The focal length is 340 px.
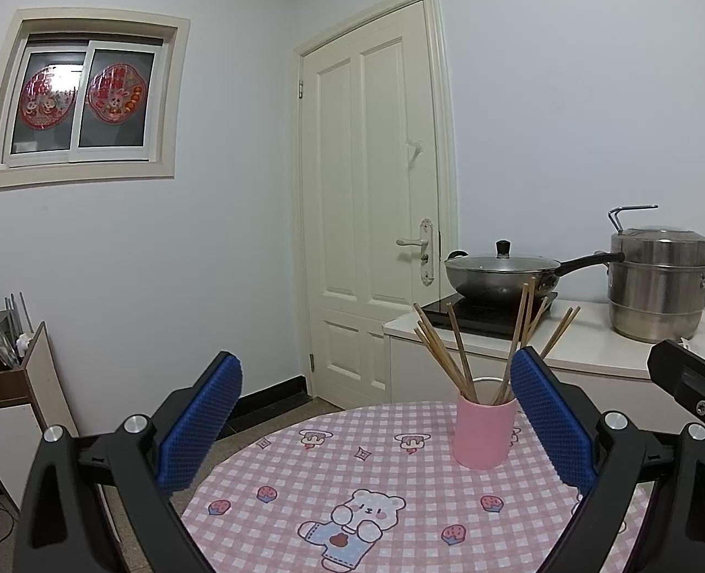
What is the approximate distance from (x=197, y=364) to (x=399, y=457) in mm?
1368

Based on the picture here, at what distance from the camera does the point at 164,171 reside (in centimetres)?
130.0

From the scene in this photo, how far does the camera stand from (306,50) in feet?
4.979

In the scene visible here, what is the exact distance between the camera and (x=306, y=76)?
1567mm

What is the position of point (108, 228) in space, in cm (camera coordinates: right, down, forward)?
(-104.5, -21.4, 115.4)

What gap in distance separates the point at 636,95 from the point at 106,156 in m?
2.024

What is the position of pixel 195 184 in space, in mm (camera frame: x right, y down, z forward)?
(-739, -458, 1415)

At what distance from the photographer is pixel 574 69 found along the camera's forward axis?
28.46 inches

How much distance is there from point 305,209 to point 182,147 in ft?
2.320

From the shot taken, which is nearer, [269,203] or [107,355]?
[107,355]

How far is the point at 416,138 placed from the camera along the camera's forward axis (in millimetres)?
1187

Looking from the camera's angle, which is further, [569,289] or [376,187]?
[376,187]

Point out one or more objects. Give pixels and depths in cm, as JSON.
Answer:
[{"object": "pink cup", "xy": [485, 430], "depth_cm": 36.7}, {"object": "pink checked cloth", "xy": [374, 547], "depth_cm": 27.5}]

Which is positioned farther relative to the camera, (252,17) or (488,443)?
(252,17)

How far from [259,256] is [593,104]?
1600 millimetres

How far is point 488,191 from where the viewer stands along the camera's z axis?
1036 mm

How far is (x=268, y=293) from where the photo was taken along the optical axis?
5.771 feet

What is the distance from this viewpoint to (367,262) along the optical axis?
4.840 feet
